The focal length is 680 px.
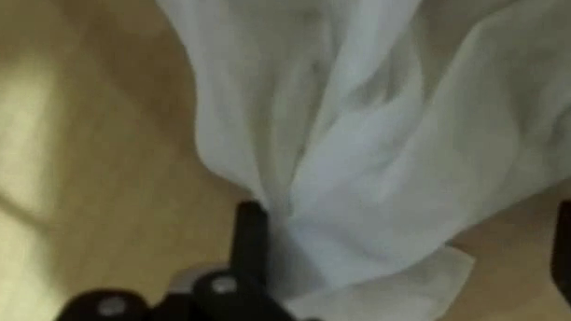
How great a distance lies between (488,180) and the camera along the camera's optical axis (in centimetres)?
15.7

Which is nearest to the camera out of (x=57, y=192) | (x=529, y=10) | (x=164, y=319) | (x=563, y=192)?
(x=164, y=319)

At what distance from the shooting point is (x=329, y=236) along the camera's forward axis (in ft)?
0.524

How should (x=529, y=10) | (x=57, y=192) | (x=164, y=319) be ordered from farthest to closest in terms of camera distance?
(x=57, y=192), (x=529, y=10), (x=164, y=319)

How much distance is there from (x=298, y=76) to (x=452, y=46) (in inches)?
1.34

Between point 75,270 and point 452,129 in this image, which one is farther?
point 75,270

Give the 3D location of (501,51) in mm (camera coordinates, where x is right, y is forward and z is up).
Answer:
(46, 146, 23)

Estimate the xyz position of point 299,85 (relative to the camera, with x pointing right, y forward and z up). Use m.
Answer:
(0.003, 0.154, 0.017)

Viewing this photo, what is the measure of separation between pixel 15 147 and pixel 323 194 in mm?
90

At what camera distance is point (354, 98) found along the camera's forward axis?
0.148 meters

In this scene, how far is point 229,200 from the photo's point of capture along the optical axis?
188 mm

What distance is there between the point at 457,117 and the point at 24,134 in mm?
114

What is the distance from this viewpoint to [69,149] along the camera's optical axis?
0.186 meters

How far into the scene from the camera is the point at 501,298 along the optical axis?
0.612 feet

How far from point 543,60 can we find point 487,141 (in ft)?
0.069

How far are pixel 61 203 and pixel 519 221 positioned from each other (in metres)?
0.126

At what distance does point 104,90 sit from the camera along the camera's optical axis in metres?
0.175

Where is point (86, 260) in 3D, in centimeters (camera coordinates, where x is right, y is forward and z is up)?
(-6.0, 20.8, -3.0)

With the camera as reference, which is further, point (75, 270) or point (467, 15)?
point (75, 270)

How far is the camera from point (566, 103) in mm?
149

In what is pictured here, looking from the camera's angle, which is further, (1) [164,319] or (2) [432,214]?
(2) [432,214]

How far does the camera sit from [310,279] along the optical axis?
16.3 cm

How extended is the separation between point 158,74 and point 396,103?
61 millimetres
